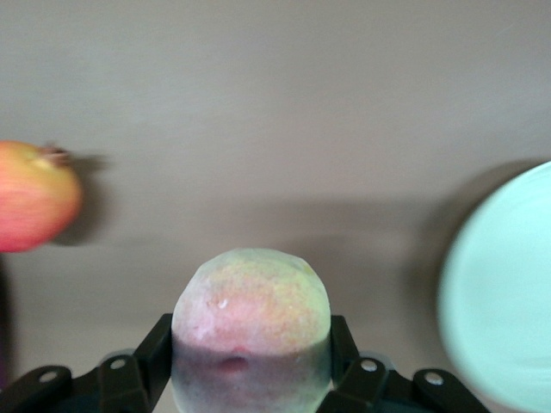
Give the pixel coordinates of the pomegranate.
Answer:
(34, 206)

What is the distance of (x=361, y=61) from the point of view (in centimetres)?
26.9

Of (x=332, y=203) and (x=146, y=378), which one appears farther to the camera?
(x=332, y=203)

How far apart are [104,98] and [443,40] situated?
0.279 metres

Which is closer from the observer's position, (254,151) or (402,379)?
(402,379)

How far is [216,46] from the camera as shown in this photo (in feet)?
0.868

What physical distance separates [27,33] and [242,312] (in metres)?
0.287

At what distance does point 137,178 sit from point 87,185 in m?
0.043

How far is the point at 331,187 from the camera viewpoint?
0.282m

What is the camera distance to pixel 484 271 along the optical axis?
11.28 inches

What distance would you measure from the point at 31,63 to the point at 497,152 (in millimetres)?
389

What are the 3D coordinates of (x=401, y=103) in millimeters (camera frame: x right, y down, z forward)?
(102, -86, 274)

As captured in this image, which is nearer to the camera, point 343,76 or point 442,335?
point 343,76

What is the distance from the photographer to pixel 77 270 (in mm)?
287

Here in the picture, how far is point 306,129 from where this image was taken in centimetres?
27.5

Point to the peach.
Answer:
(250,323)

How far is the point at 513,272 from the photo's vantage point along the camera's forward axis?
0.948 feet

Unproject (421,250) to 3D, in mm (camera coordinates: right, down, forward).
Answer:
(126, 38, 291)

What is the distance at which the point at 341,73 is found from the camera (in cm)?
27.0
